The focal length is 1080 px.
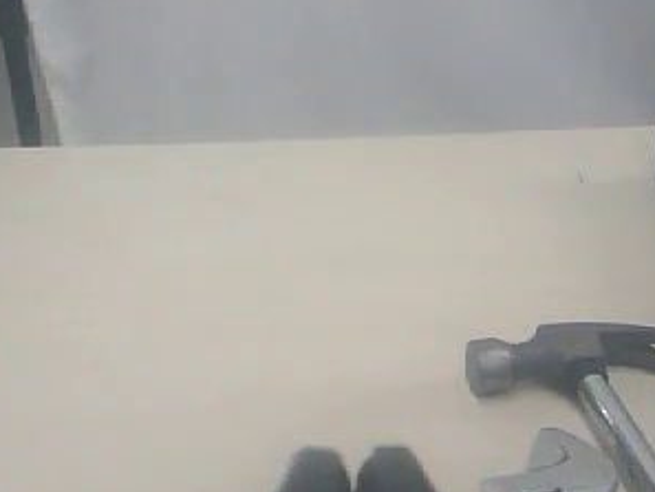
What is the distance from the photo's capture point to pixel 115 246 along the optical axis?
0.550 metres

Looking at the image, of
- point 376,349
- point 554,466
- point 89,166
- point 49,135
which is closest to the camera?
point 554,466

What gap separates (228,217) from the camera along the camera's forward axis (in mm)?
576

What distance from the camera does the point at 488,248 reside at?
21.55 inches

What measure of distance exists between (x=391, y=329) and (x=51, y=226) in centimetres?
19.7

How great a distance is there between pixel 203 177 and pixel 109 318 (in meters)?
0.144

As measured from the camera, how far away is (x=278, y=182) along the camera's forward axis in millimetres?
612

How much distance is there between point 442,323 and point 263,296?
85 mm

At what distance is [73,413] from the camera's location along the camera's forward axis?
436mm

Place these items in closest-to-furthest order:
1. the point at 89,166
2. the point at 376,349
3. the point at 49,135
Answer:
the point at 376,349 < the point at 89,166 < the point at 49,135

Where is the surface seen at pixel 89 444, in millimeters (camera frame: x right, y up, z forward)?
(-91, -76, 419)

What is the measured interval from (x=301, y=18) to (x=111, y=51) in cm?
15.7

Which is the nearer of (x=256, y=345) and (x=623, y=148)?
(x=256, y=345)

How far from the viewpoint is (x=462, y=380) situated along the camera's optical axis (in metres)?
0.449

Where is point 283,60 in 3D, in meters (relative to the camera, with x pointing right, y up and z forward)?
(-0.036, 0.152, 0.892)

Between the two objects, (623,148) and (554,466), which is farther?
(623,148)

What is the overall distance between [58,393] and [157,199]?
171mm

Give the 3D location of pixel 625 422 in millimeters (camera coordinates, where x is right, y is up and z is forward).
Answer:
(113, -67, 408)

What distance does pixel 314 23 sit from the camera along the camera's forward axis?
876 millimetres

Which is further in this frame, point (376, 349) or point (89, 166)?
point (89, 166)

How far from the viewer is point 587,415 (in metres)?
0.423

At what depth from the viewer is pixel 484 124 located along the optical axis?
90.9 centimetres

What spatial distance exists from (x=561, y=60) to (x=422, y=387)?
0.504 meters
